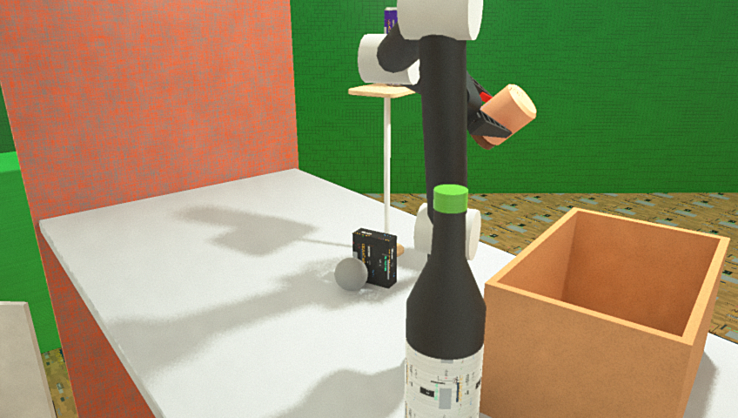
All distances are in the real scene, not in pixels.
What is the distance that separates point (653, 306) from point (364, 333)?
416 mm

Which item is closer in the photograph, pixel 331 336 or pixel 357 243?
pixel 331 336

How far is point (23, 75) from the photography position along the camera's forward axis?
3.857 feet

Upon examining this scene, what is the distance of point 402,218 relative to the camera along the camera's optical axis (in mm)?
1263

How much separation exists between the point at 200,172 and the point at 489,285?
1.077 m

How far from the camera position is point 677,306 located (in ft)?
2.508

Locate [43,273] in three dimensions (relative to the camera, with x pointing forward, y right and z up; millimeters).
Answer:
(2148, -1273, -250)

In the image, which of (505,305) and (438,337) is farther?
(505,305)

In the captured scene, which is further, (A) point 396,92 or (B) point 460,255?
(A) point 396,92

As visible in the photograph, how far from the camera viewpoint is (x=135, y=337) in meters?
0.810

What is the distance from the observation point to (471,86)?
0.805 m

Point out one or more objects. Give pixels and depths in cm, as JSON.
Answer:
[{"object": "ball", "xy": [351, 273], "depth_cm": 90.7}, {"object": "jar", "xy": [507, 113], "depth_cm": 87.9}, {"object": "box", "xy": [377, 255], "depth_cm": 93.5}, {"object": "bottle", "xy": [445, 320], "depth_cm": 49.0}]

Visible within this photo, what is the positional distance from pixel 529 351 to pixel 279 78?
3.862ft

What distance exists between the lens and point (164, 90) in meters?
1.366

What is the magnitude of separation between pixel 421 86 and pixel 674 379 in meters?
0.366

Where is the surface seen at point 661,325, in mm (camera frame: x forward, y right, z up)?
(784, 417, -166)

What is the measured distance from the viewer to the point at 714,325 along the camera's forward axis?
2387 millimetres

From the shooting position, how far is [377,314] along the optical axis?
2.837ft
